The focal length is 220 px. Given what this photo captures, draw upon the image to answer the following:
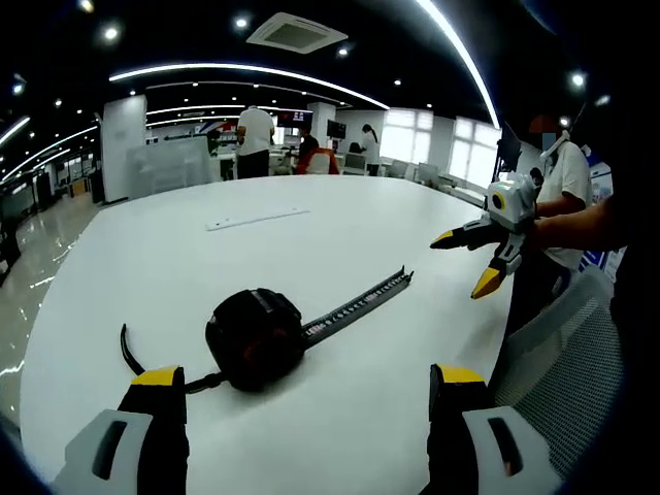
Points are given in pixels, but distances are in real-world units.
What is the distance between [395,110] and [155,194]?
6.556 meters

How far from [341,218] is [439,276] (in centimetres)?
31.4

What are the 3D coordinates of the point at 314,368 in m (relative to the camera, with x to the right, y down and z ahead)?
(-0.007, 0.108, 0.205)

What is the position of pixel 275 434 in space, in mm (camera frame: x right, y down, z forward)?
(-38, 146, 140)

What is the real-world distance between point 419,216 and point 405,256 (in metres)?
0.358

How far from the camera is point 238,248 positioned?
401 mm

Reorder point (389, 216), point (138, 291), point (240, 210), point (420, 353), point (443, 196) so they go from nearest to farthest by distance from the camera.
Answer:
point (420, 353) < point (138, 291) < point (240, 210) < point (389, 216) < point (443, 196)

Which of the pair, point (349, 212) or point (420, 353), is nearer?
point (420, 353)

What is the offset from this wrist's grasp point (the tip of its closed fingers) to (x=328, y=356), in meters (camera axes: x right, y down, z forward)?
(0.004, 0.042, 0.104)

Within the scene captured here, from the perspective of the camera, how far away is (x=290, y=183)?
37.64 inches

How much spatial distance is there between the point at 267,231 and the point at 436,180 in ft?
8.270

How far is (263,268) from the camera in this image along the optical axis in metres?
0.349

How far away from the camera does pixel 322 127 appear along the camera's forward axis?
19.383ft

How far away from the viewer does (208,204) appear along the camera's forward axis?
63.1cm

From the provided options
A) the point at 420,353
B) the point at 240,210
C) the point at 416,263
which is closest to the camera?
the point at 420,353

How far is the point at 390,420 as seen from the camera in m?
0.156

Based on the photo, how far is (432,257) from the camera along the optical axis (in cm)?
43.9

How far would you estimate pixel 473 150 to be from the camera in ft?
12.101

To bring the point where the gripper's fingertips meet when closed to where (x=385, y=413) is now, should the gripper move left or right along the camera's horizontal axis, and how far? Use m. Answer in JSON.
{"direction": "right", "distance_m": 0.056}

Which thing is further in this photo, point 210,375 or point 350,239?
point 350,239

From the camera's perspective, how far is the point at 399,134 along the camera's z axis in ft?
16.954

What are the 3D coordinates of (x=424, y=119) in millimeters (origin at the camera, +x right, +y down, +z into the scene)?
(2751, -3808, 4431)

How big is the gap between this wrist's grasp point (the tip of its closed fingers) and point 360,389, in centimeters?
10.3

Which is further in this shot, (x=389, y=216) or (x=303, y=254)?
(x=389, y=216)

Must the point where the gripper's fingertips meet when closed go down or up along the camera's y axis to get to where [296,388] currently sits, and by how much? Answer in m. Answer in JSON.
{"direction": "down", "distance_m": 0.062}

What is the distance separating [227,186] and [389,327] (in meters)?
0.899

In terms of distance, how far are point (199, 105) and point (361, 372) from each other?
23.218 ft
